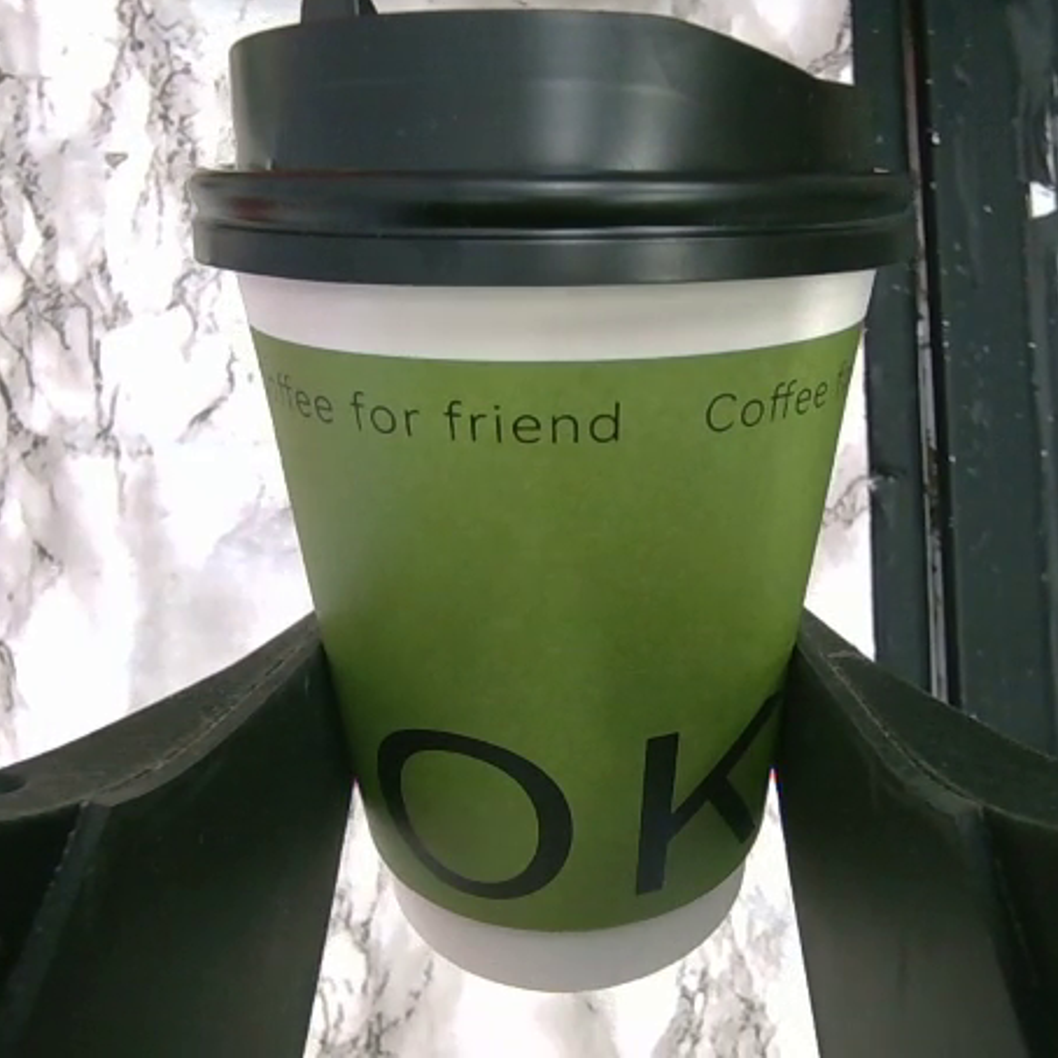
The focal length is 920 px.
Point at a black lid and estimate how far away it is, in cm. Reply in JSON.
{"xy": [457, 147], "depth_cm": 7.9}
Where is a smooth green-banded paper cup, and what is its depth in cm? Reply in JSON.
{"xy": [558, 290], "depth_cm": 8.0}
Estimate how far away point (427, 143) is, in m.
0.08
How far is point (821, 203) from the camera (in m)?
0.09
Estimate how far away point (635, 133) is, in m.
0.08
